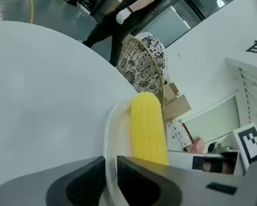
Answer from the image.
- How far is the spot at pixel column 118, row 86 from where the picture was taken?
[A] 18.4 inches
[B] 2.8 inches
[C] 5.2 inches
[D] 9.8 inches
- D
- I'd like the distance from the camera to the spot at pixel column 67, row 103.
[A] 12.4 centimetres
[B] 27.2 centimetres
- A
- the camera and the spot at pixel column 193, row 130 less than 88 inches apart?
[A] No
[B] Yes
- A
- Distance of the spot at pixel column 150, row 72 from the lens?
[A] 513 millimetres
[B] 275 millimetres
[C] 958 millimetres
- A
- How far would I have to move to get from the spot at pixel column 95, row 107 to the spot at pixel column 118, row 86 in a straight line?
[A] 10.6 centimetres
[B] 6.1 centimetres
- A
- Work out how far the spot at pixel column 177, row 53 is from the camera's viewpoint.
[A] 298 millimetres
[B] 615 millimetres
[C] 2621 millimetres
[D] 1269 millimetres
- C
